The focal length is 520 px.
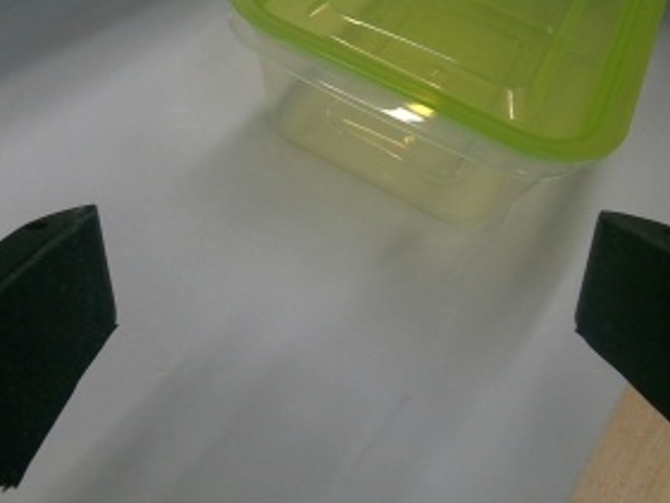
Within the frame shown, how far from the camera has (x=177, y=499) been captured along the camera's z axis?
0.115 meters

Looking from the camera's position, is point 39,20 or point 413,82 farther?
point 39,20

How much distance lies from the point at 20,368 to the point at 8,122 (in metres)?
0.126

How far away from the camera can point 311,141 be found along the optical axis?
17.7 centimetres

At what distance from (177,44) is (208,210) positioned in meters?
0.080

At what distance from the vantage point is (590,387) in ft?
0.483

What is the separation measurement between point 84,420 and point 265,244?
0.219 ft

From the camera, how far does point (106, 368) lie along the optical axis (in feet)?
0.418

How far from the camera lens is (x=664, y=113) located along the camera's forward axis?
8.68 inches

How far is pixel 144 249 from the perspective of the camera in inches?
5.78

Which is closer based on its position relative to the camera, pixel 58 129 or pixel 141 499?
pixel 141 499

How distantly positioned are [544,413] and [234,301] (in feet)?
0.290

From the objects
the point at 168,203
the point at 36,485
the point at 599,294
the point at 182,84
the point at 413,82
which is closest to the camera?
the point at 599,294

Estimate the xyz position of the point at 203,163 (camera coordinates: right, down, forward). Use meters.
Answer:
(-0.043, -0.029, 0.167)

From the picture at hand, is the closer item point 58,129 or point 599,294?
point 599,294

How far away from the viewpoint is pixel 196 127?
17.4 cm

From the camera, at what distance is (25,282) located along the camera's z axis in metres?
0.071

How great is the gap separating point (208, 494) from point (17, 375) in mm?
62

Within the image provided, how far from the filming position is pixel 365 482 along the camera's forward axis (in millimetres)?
123

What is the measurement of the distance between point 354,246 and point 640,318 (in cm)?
8.9

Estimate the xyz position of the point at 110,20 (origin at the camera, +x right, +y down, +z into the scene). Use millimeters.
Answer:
(-88, -90, 195)

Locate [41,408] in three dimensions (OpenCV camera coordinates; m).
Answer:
(-0.043, 0.023, 0.074)

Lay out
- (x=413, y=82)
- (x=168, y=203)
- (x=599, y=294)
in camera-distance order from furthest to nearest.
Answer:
1. (x=168, y=203)
2. (x=413, y=82)
3. (x=599, y=294)
